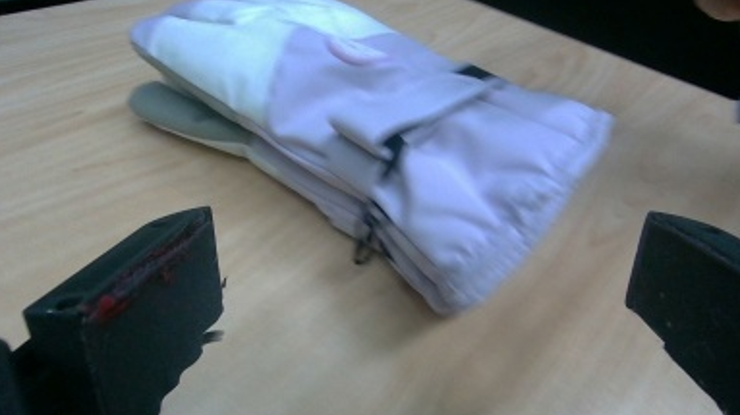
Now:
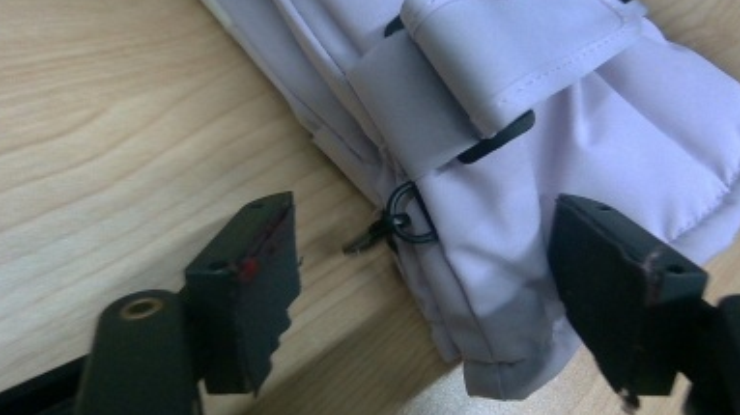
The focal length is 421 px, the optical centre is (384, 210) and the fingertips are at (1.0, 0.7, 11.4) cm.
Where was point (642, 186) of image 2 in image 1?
[525, 193]
